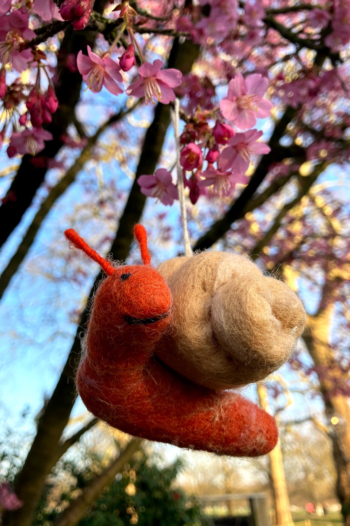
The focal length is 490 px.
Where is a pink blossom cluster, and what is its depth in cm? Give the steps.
Position in the image: (217, 145)
Edges: (166, 204), (266, 80)
Size in the image = √((266 − 166)² + (204 − 80)²) = 159 px
Actual size ≈ 7.5 cm
Distance = focal length × actual size ÷ size in the image = 490 × 7.5 ÷ 159 = 23.1 cm
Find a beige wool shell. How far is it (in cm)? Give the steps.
Position in the image: (227, 320)
Edges: (158, 270), (288, 358)
Size in the image = √((288 − 158)² + (358 − 270)²) = 157 px
Actual size ≈ 5.4 cm
Distance = focal length × actual size ÷ size in the image = 490 × 5.4 ÷ 157 = 16.9 cm
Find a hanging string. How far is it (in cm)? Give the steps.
Position in the image: (179, 176)
Edges: (176, 97), (187, 255)
Size in the image = √((187 − 176)² + (255 − 97)²) = 158 px
Actual size ≈ 7.3 cm
Distance = focal length × actual size ÷ size in the image = 490 × 7.3 ÷ 158 = 22.6 cm
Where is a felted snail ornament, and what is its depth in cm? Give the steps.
Position in the image: (193, 338)
Edges: (90, 317), (273, 370)
Size in the image = √((273 − 90)² + (370 − 317)²) = 191 px
Actual size ≈ 6.7 cm
Distance = focal length × actual size ÷ size in the image = 490 × 6.7 ÷ 191 = 17.2 cm
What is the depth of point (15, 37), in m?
0.21
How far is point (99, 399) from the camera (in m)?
0.18
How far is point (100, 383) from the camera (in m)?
0.18
